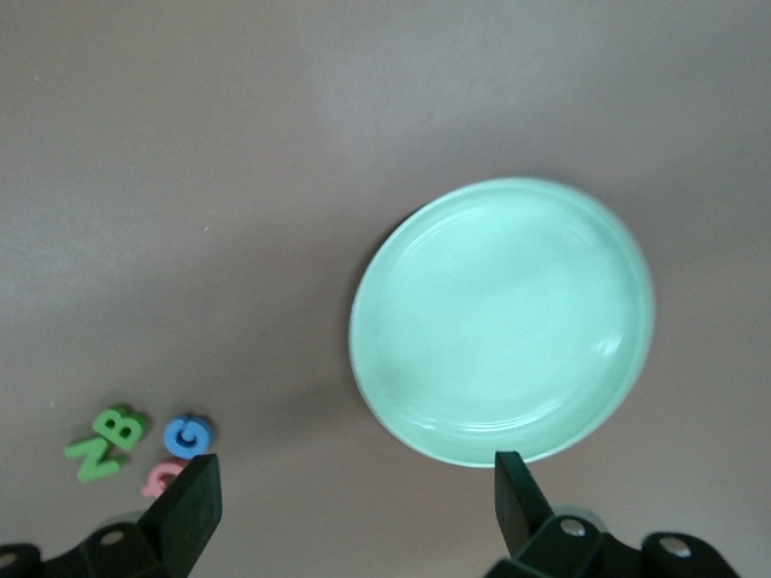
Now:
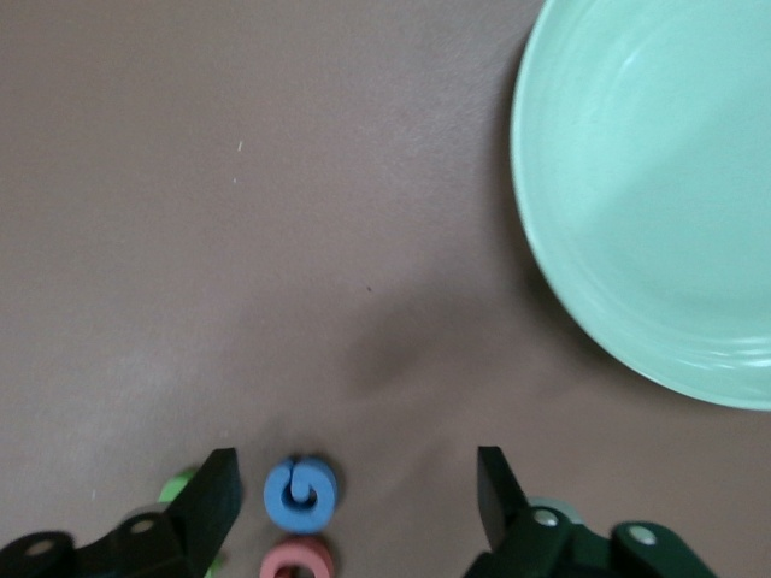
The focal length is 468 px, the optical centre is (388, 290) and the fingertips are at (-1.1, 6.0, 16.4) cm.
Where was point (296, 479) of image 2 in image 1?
[187, 429]
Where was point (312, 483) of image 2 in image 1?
[196, 433]
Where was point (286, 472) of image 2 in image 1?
[182, 423]
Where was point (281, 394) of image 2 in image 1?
[191, 379]
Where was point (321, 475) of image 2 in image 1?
[203, 430]
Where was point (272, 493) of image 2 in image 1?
[170, 432]
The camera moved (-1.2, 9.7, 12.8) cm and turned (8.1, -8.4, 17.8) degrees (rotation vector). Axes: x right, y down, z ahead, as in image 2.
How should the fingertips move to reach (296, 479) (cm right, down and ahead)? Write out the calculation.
Same point in image 1: (187, 429)
Lens distortion: small
Corrected for the turn = (187, 429) rotated by (-8.1, 8.4, -17.8) degrees = (316, 542)
Shift in y = 542 - 479 = 63 px
Pixels from centre = 542 - 290 = 252 px
Depth = (focal length · move down - pixels from centre · move ahead) / shift = (468 · 9.7 - 252 · 12.8) / 63 = (4539.6 - 3225.6) / 63 = 1314 / 63 = 20.9 cm
Right of the camera = (x - centre x) · depth / focal length = (296 - 388) · 20.9 / 468 = -4.1 cm
Down from the camera = (y - centre y) · depth / focal length = (479 - 290) · 20.9 / 468 = 8.4 cm
From the fingertips = (right, down, depth) - fingertips = (-4.1, 8.4, 20.9) - (-1.1, 6.0, 16.4) = (-3.0, 2.4, 4.5) cm
Between the fingers? no
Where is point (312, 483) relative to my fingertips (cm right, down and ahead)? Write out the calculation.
Same point in image 1: (196, 433)
Lens distortion: small
Corrected for the turn = (196, 433) rotated by (-8.1, 8.4, -17.8) degrees = (325, 544)
Shift in y = 544 - 483 = 61 px
Pixels from centre = 544 - 290 = 254 px
Depth = (focal length · move down - pixels from centre · move ahead) / shift = (468 · 9.7 - 254 · 12.8) / 61 = (4539.6 - 3251.2) / 61 = 1288.4 / 61 = 21.1 cm
Right of the camera = (x - centre x) · depth / focal length = (312 - 388) · 21.1 / 468 = -3.4 cm
Down from the camera = (y - centre y) · depth / focal length = (483 - 290) · 21.1 / 468 = 8.7 cm
From the fingertips = (right, down, depth) - fingertips = (-3.4, 8.7, 21.1) - (-1.1, 6.0, 16.4) = (-2.3, 2.7, 4.7) cm
Between the fingers? no
